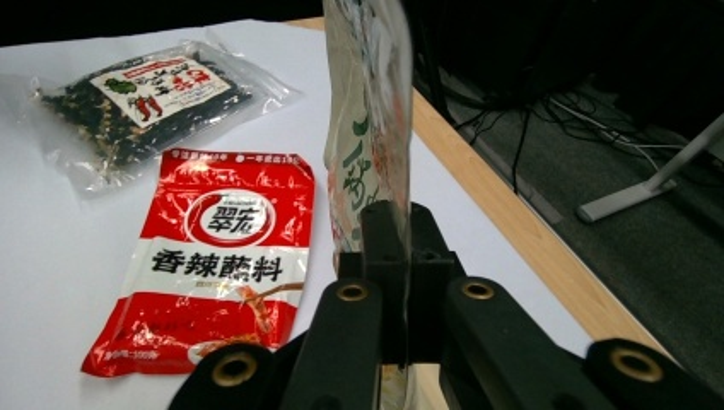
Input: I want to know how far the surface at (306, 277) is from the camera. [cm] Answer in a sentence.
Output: In this image, the depth of the surface at (306, 277) is roughly 34.1cm.
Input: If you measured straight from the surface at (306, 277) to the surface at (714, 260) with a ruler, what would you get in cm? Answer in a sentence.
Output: From the surface at (306, 277) to the surface at (714, 260) it is 161.7cm.
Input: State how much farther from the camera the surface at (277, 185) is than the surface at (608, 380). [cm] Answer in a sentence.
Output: With the surface at (608, 380) set to zero depth, the surface at (277, 185) sits at 32.5cm.
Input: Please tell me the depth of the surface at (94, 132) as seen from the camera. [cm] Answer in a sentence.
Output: The distance from the camera to the surface at (94, 132) is 39.2cm.
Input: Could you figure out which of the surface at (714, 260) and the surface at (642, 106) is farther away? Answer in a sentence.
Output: Between the surface at (714, 260) and the surface at (642, 106), the more distant from the lens is the surface at (642, 106).
